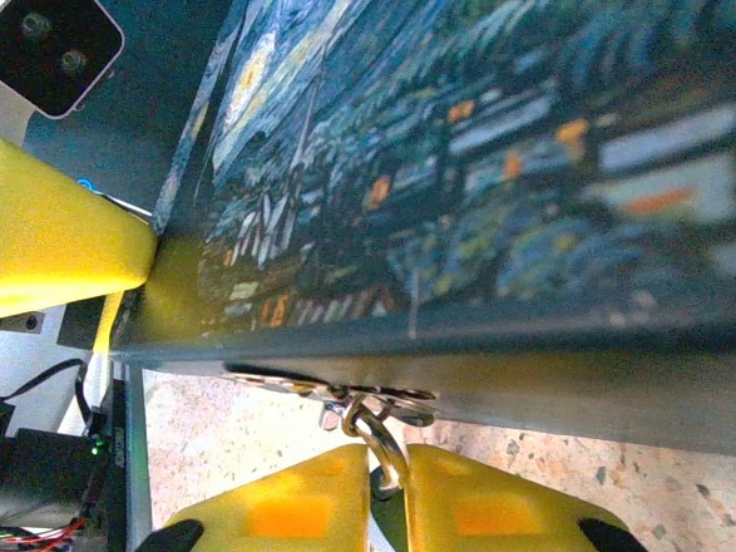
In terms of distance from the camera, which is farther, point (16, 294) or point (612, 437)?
point (16, 294)

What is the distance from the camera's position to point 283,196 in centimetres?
6.4

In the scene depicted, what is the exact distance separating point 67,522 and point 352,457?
1.152 ft

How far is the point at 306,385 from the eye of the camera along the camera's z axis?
7.1 cm

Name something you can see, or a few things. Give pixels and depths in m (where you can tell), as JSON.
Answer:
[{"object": "thin hasp", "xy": [334, 389]}, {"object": "padlock", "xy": [380, 437], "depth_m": 0.086}, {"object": "tin", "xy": [503, 142], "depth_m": 0.034}]

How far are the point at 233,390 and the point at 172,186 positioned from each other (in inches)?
5.33

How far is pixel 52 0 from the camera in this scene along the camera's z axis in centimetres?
16.2

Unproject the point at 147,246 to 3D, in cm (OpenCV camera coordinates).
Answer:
(-5.4, -0.7, 12.0)

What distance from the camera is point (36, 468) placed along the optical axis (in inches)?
12.76

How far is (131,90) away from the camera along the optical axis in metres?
0.567

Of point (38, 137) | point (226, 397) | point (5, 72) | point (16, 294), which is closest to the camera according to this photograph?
point (16, 294)

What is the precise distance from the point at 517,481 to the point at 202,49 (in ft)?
2.060

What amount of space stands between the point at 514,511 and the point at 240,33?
132 mm

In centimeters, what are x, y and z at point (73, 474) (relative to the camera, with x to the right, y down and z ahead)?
(-20.1, 13.6, 33.4)

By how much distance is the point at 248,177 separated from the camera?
79mm

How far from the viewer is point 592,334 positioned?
0.081ft

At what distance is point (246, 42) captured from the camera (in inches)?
4.89

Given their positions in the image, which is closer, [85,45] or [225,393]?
[85,45]
